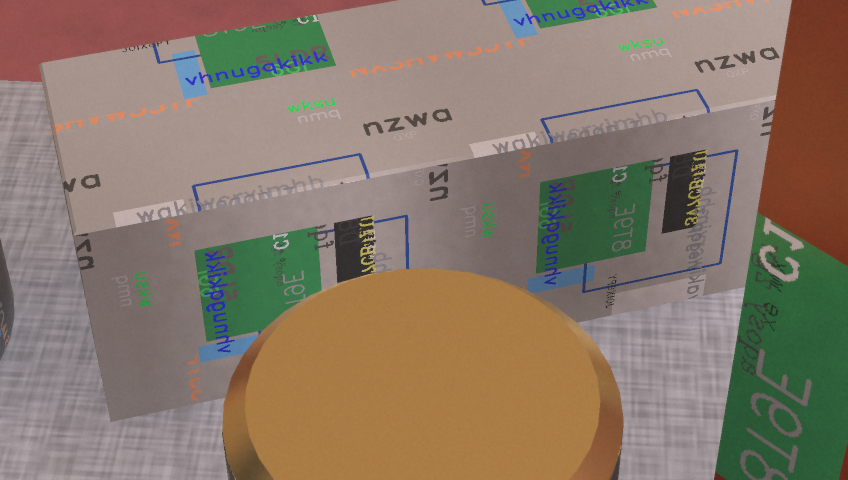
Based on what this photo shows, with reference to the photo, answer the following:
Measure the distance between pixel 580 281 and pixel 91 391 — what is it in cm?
12.7

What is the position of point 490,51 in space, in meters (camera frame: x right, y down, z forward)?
(0.016, -0.047, 0.459)

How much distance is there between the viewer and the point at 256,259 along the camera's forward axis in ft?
1.430

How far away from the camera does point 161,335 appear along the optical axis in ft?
1.459

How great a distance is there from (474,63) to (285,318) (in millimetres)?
156

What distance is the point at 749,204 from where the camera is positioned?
470mm

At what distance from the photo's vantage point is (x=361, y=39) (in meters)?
0.463

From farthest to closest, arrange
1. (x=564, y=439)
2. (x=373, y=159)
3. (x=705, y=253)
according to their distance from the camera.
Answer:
(x=705, y=253), (x=373, y=159), (x=564, y=439)

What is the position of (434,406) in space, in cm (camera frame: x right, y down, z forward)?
(0.2, 2.7, 30.1)

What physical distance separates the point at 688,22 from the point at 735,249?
60mm

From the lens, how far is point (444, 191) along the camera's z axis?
1.435 ft

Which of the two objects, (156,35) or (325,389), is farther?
(156,35)

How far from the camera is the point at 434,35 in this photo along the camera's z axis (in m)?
0.464

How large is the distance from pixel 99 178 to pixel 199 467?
7.6cm

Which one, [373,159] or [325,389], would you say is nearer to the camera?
[325,389]

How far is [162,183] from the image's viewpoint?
42.6cm

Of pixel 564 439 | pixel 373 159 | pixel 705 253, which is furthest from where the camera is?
pixel 705 253

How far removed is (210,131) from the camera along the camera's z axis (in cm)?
43.9

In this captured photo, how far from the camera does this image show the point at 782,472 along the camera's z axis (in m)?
0.331

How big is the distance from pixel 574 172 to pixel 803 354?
14.2 centimetres

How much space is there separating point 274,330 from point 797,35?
0.331 ft

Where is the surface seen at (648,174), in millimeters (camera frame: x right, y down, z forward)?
(55, -16, 452)
